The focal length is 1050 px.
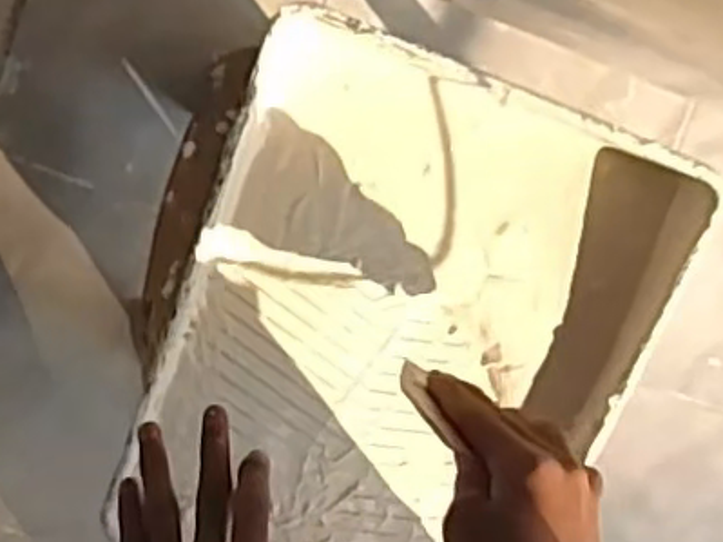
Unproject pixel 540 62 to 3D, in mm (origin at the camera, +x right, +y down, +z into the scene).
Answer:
(174, -206, 1109)

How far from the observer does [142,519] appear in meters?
0.530

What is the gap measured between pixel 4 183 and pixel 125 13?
22.6 cm

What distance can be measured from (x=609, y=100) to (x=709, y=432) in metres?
0.370

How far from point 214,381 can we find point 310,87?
0.195 metres

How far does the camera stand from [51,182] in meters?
1.096

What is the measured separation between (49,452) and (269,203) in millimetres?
611

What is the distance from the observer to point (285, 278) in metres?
0.681

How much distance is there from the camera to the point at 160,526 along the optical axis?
527 millimetres

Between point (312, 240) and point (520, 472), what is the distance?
218mm

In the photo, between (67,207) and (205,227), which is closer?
(205,227)

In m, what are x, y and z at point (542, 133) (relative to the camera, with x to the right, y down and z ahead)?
(0.106, -0.082, 0.664)

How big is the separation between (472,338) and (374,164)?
5.05 inches

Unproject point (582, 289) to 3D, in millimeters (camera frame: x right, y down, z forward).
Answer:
(134, 12, 680)

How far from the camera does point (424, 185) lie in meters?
0.670

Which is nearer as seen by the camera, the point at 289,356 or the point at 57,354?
the point at 289,356

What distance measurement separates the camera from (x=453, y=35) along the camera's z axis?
1129mm

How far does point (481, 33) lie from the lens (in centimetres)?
111.6

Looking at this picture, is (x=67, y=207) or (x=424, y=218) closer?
(x=424, y=218)

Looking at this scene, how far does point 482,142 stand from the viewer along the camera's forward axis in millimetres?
666

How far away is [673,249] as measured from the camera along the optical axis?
2.113ft
